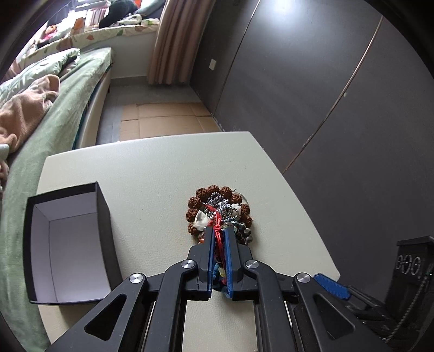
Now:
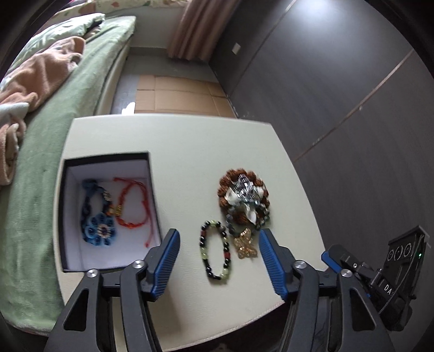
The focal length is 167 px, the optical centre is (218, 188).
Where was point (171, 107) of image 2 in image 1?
[156, 134]
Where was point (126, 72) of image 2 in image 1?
[109, 105]
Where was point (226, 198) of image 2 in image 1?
[194, 222]
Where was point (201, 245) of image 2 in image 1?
hidden
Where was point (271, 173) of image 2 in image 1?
[253, 185]
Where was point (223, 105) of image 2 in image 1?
[209, 124]
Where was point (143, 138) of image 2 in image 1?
[107, 169]
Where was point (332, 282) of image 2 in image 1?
on the gripper
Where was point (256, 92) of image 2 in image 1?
[238, 104]
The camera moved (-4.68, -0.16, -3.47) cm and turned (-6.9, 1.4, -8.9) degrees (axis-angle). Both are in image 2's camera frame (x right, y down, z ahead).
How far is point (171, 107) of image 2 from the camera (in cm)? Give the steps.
In image 1: (156, 134)
Lens distortion: too large to triangulate
Estimated depth ≈ 91.1 cm
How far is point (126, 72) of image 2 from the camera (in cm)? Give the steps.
In image 1: (109, 105)
Lens distortion: too large to triangulate
Estimated depth ≈ 91.5 cm
